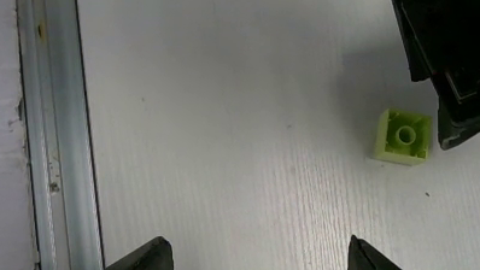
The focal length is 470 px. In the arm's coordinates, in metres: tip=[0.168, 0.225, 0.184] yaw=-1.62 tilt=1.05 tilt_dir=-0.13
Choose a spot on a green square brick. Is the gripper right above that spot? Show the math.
Green square brick: pixel (403, 139)
Where the gripper would land: (233, 262)
Error right in the image ≈ 0.116 m
Error up in the image ≈ 0.086 m
Image right, in the arm's axes = (cos(yaw), sin(yaw)) = (cos(-1.62), sin(-1.62)) = (-0.049, -0.999)
Image up, in the arm's axes = (-sin(yaw), cos(yaw)) = (0.999, -0.049)
Move = error right × image right + error up × image up = 0.116 × (-0.049, -0.999) + 0.086 × (0.999, -0.049) = (0.080, -0.120) m
Target = tip + move = (0.168, 0.225) + (0.080, -0.120) = (0.248, 0.105) m
Length of the move = √(0.080² + (-0.120)²) = 0.144 m
Lined up (within 0.02 m)? 0.144 ≥ 0.02, so no
